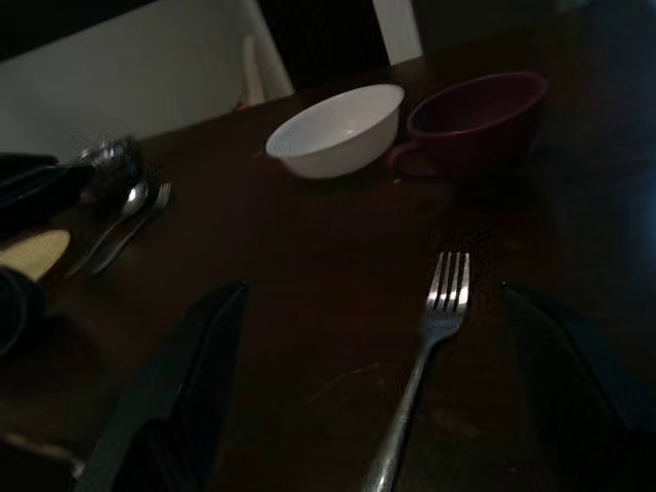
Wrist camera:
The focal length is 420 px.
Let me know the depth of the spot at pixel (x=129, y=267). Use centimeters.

44.9 cm.

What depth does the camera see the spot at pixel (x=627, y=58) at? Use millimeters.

385 mm.

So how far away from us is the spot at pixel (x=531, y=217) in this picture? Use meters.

0.266 m.

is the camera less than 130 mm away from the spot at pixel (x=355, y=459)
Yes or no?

No.

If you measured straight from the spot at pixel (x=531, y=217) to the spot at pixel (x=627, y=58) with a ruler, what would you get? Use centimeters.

24.5 cm.

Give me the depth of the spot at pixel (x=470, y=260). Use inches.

10.1 in.

